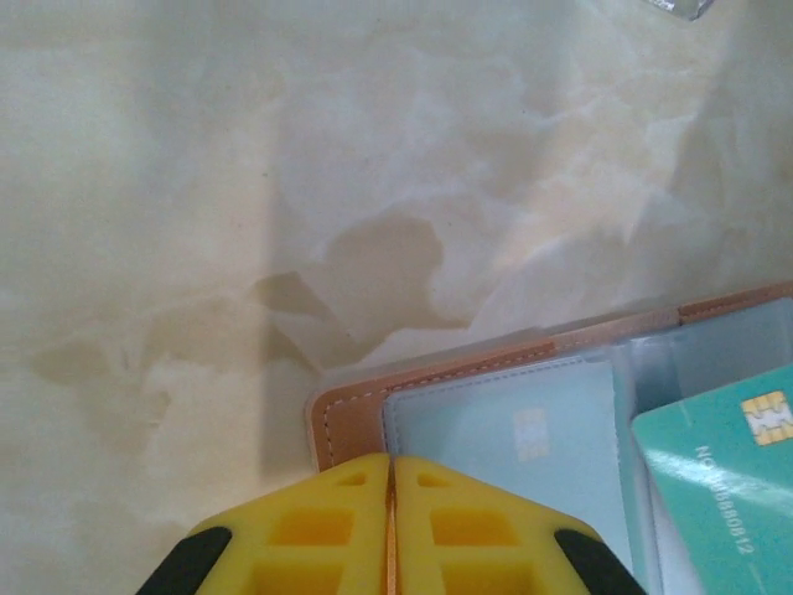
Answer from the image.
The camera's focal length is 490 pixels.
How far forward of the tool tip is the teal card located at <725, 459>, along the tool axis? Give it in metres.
0.012 m.
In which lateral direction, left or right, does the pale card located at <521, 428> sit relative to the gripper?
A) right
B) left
A) right
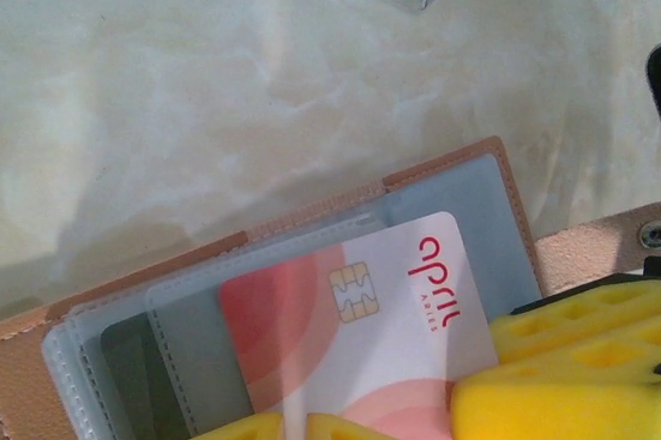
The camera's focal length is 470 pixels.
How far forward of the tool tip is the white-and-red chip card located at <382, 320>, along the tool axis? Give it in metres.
0.016 m.
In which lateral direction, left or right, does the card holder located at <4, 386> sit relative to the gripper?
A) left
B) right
A) left
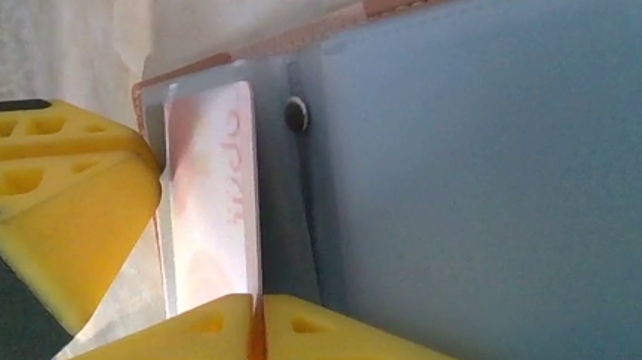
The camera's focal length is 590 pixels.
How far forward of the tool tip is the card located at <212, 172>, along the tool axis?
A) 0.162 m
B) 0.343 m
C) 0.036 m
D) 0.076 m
C) 0.036 m
